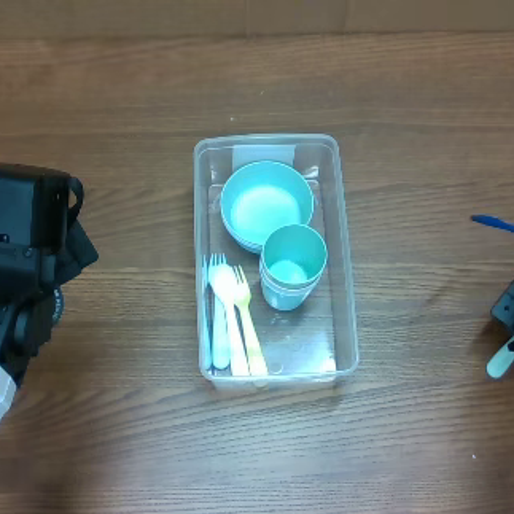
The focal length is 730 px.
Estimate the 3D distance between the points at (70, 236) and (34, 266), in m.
0.157
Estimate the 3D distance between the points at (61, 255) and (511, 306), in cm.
51.9
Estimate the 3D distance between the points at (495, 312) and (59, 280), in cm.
50.3
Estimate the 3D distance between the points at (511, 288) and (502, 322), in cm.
4.1
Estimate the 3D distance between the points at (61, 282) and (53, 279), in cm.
11.3
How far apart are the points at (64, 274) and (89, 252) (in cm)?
3.7
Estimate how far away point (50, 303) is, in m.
0.513
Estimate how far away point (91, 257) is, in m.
0.682
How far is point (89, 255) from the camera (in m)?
0.681
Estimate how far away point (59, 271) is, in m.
0.654
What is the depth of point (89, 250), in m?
0.680
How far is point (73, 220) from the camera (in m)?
0.667
